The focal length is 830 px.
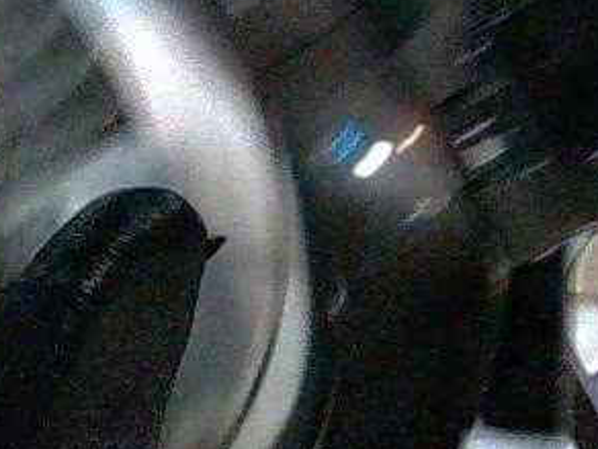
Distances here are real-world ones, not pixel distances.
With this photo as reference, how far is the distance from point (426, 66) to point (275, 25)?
0.248 feet

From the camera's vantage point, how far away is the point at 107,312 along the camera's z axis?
0.256 feet

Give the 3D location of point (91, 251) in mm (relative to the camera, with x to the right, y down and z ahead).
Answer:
(-20, 2, 86)

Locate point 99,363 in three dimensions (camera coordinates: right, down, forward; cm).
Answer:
(-1.7, 1.2, 7.5)

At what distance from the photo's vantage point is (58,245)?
0.299 feet

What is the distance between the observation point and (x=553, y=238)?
0.370m

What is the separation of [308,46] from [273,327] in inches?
5.21

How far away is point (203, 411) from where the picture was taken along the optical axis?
1.254 feet

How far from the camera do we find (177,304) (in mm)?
97

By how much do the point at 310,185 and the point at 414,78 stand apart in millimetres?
79

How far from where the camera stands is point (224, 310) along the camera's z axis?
39.7cm

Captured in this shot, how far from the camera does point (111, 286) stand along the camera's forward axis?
8.1 centimetres

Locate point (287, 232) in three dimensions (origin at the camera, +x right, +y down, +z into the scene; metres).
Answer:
(-0.005, 0.003, 0.409)

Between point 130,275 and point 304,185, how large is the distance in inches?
12.85

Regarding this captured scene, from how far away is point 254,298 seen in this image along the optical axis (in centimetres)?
40.1

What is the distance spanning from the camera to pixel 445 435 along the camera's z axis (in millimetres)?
329
